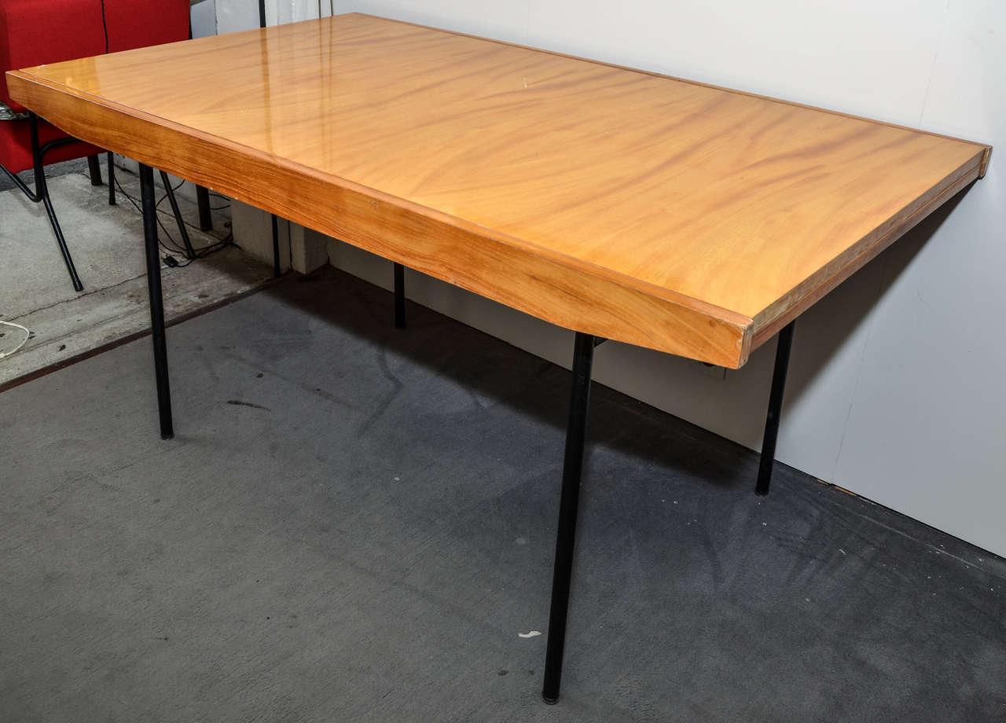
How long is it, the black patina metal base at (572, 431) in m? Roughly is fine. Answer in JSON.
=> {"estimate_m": 1.1}
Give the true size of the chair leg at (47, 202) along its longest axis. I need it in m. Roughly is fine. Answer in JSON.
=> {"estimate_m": 0.5}
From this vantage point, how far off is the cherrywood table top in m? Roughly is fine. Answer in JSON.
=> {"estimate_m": 2.5}
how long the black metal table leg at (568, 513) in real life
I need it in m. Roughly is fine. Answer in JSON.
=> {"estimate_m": 0.6}
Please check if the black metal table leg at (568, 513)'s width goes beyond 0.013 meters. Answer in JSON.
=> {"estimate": true}
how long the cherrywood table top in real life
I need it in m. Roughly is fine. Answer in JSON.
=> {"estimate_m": 1.6}
